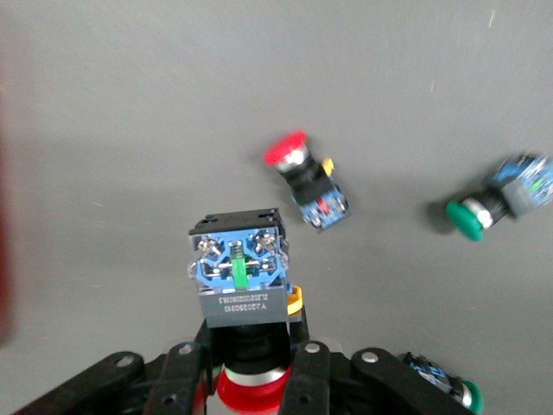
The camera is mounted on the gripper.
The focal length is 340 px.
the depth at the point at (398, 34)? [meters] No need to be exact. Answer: About 0.25 meters.
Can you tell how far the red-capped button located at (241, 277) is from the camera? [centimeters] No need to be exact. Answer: About 13 centimeters.
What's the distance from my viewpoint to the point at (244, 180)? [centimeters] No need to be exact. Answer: About 29 centimeters.
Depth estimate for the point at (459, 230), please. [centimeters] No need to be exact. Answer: About 30 centimeters.
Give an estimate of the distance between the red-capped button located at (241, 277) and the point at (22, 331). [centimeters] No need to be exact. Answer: About 35 centimeters.
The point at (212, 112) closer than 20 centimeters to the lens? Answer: No.
